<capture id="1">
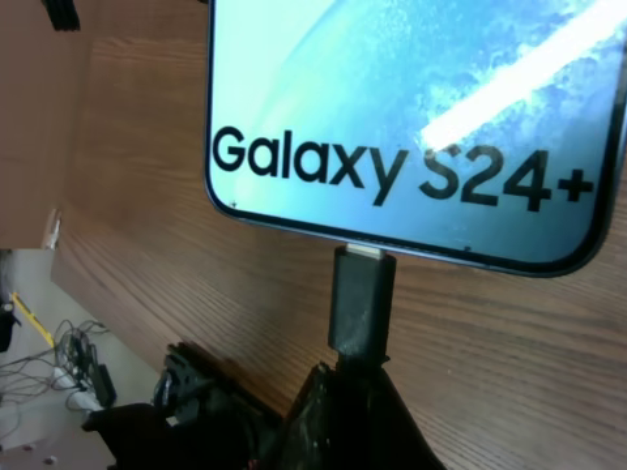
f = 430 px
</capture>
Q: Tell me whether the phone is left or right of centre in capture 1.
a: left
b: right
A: b: right
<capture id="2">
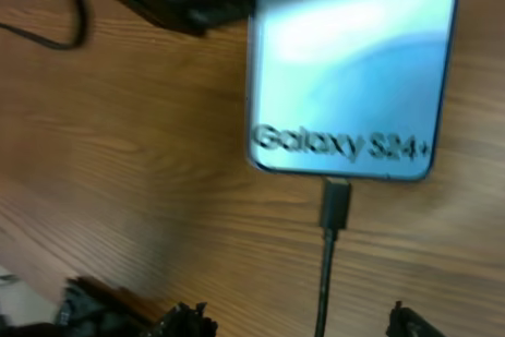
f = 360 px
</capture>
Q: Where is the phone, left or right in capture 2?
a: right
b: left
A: a: right
